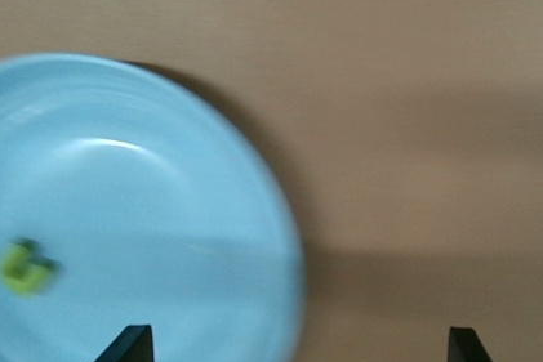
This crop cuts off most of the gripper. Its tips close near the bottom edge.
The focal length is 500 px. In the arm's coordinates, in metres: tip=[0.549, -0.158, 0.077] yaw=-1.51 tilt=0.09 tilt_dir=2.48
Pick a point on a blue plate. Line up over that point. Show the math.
Blue plate: pixel (85, 155)
Where the gripper would land: (321, 265)
Gap right in the image ≈ -0.114 m
Gap up in the image ≈ 0.057 m
Image right, in the arm's axes = (cos(yaw), sin(yaw)) = (cos(-1.51), sin(-1.51)) = (0.061, -0.998)
Image up, in the arm's axes = (-sin(yaw), cos(yaw)) = (0.998, 0.061)
Move = gap right × image right + gap up × image up = -0.114 × (0.061, -0.998) + 0.057 × (0.998, 0.061) = (0.050, 0.117) m
New position = tip + move = (0.549, -0.158) + (0.050, 0.117) = (0.599, -0.041) m
Length of the move = √(0.050² + 0.117²) = 0.127 m
Lined up to begin with (within 0.02 m)? 0.127 ≥ 0.02, so no
